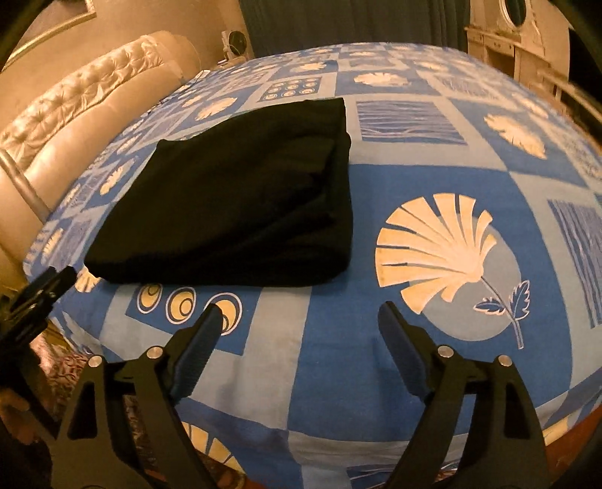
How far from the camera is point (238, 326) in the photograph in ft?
0.528

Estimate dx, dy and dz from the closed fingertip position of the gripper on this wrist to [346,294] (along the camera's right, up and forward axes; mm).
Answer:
(31, 1, 31)

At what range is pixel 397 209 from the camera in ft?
0.643

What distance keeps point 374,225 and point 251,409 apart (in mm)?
172

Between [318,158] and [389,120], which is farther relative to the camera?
[389,120]

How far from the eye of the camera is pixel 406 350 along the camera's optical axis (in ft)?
0.261

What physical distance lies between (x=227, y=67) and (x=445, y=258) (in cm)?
197.1

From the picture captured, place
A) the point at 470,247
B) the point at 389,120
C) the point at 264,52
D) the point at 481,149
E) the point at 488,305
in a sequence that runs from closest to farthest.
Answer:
1. the point at 488,305
2. the point at 470,247
3. the point at 481,149
4. the point at 389,120
5. the point at 264,52

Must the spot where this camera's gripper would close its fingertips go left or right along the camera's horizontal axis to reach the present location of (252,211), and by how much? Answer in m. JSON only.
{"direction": "left", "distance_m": 0.035}

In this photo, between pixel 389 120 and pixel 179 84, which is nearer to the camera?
pixel 389 120

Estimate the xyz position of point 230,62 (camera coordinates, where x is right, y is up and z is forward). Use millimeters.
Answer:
(-651, 1648, 1549)

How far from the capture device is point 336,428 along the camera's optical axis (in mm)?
106

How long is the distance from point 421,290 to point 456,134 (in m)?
0.250

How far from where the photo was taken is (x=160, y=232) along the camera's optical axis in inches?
7.00

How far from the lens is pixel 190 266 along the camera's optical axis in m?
0.171

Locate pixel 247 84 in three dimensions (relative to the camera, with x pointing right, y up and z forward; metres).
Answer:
(-0.187, 0.554, 0.647)

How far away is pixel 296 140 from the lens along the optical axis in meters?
0.190

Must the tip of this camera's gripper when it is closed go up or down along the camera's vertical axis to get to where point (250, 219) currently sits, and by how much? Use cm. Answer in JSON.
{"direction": "up", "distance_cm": 5.4}

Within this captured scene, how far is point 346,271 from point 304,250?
0.042m

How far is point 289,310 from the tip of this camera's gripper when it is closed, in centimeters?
3.5

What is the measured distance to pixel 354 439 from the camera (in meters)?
0.099

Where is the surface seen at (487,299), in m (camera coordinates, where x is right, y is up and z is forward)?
(0.139, -0.041, 0.129)

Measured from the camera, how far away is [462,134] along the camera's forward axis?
0.244 metres

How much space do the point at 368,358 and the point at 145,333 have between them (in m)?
0.192

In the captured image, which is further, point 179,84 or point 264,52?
point 264,52

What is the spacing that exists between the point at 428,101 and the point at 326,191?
0.356 meters

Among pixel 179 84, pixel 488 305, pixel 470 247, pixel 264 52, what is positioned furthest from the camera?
pixel 264 52
